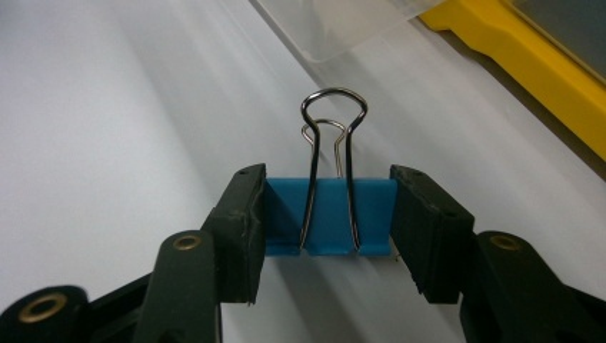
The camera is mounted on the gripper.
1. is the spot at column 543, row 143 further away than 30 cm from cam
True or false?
False
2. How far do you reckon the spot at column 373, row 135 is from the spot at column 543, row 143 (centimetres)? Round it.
8
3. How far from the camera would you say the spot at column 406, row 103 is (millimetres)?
147
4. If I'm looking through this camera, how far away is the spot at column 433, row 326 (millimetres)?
108
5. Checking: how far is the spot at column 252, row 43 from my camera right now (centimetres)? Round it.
16
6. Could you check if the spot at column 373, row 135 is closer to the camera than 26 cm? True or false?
True
